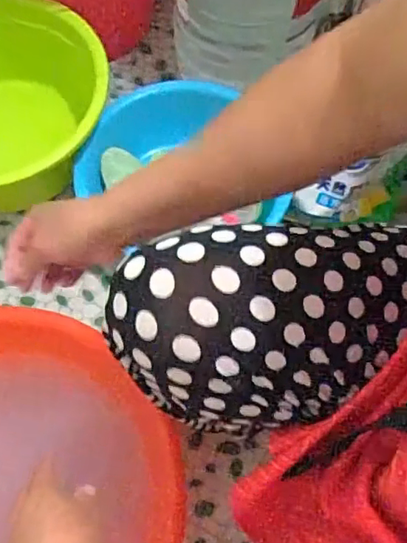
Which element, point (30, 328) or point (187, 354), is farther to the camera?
point (30, 328)

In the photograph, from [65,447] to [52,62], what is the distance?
68.9 cm

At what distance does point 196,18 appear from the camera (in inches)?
36.41

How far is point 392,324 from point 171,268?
0.171 meters

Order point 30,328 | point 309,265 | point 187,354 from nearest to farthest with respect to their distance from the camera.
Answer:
1. point 187,354
2. point 309,265
3. point 30,328

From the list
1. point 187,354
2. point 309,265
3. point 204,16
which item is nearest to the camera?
point 187,354

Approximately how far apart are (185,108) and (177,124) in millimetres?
30

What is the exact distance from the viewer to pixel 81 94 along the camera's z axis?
3.482 feet

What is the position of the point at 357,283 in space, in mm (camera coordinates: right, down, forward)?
(105, 11, 387)

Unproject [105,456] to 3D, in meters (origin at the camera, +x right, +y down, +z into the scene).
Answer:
(-0.143, 0.273, 0.752)

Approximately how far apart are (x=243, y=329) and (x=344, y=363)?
0.286 feet

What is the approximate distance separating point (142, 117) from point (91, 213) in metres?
0.575

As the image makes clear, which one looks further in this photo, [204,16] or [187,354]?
[204,16]

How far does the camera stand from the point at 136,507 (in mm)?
732

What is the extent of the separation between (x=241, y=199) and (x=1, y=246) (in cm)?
60.3

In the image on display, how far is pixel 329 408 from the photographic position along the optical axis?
0.406 meters

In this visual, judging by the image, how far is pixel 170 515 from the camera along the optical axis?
2.416 feet

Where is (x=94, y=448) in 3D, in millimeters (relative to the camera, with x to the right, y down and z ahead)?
(-160, 260, 752)

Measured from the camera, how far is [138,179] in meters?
0.432

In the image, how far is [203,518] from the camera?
741mm

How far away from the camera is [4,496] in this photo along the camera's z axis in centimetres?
69.7

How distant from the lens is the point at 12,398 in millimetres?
724
